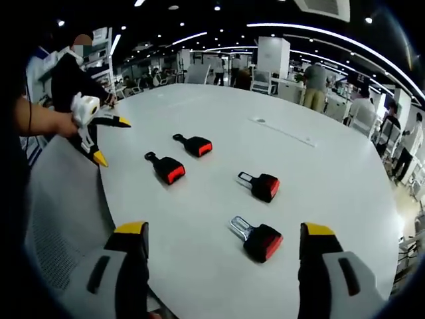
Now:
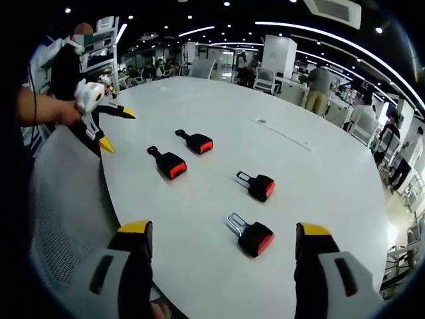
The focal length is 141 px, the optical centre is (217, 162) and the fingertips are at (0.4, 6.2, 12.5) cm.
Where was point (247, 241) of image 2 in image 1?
[253, 246]
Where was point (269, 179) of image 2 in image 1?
[273, 177]
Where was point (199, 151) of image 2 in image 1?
[198, 154]
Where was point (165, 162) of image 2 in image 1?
[163, 167]
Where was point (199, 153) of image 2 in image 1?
[198, 156]
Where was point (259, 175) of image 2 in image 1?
[262, 174]
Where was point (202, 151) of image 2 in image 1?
[201, 154]
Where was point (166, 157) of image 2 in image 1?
[164, 162]
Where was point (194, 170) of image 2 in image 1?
[194, 173]
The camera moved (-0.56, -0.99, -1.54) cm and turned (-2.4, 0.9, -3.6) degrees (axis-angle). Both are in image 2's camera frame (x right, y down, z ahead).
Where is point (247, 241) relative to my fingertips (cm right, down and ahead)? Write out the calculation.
Match in image 1: (253, 246)
Lens distortion: too large to triangulate
Depth by eye ≈ 18.9 cm
Right of the camera ≈ 4.6 cm
Down from the camera ≈ 12.2 cm
From the fingertips = (right, down, depth) - fingertips = (4.6, 12.2, 18.9) - (0.4, 6.2, 12.5) = (4.2, 6.0, 6.4) cm
Between the fingers? no
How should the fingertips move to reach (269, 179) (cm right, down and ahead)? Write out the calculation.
Match in image 1: (273, 177)
Lens distortion: small
Corrected for the turn = (273, 177) rotated by (2.4, -0.9, 3.6) degrees = (269, 174)
Parallax in y = 174 - 179 = -5 px, too small to triangulate
Depth by eye ≈ 28.3 cm
Right of the camera ≈ 11.0 cm
Down from the camera ≈ 3.5 cm
From the fingertips = (right, down, depth) - fingertips = (11.0, 3.5, 28.3) - (0.4, 6.2, 12.5) = (10.6, -2.7, 15.8) cm
Between the fingers? no
